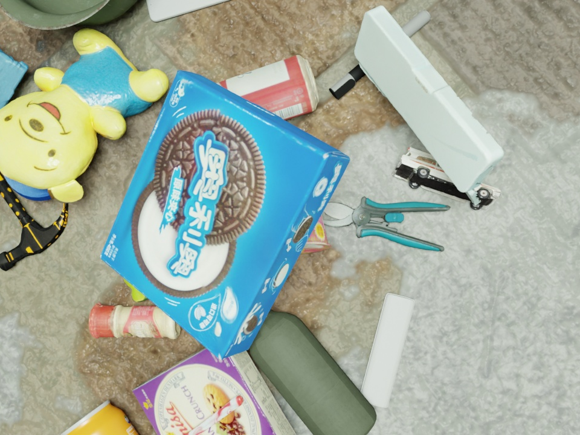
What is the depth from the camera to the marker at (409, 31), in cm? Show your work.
Opposite edges: (332, 95), (428, 12)
True size parallel to the image plane ~ 15.0 cm
Apparent size = sqrt((428 - 332)**2 + (95 - 12)**2) = 127 px
Focal length ~ 550 px
Depth = focal length * true size / apparent size = 550 * 15.0 / 127 = 65.0 cm
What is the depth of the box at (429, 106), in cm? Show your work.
Opposite edges: (361, 26), (485, 176)
True size parallel to the image plane ~ 19.8 cm
Apparent size = sqrt((485 - 361)**2 + (176 - 26)**2) = 195 px
Depth = focal length * true size / apparent size = 550 * 19.8 / 195 = 55.8 cm
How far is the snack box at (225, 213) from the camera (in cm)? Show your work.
Opposite edges: (269, 110), (163, 311)
True size parallel to the image plane ~ 23.9 cm
Apparent size = sqrt((269 - 163)**2 + (311 - 110)**2) = 227 px
Depth = focal length * true size / apparent size = 550 * 23.9 / 227 = 57.9 cm
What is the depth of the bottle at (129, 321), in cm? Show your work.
Opposite edges: (88, 325), (179, 326)
True size parallel to the image plane ~ 11.1 cm
Apparent size = sqrt((179 - 88)**2 + (326 - 325)**2) = 91 px
Depth = focal length * true size / apparent size = 550 * 11.1 / 91 = 67.1 cm
